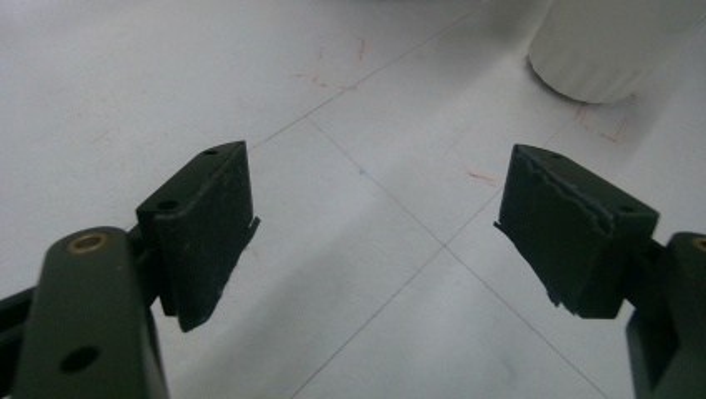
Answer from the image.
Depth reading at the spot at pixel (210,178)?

8.4 centimeters

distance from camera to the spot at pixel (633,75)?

17.8 centimeters

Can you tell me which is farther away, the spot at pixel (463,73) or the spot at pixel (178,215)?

the spot at pixel (463,73)

